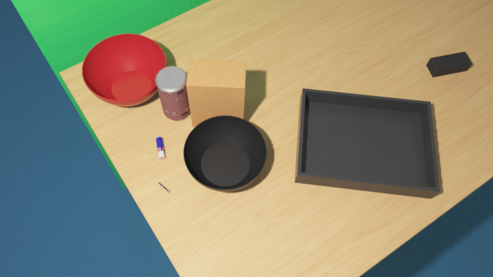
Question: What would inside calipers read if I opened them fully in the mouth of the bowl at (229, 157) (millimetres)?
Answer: 167 mm.

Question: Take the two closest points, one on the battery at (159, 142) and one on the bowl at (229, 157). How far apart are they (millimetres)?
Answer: 60 mm.

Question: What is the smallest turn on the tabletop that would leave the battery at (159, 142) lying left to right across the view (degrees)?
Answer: 77 deg.

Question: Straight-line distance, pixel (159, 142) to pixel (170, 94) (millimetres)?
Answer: 116 mm.

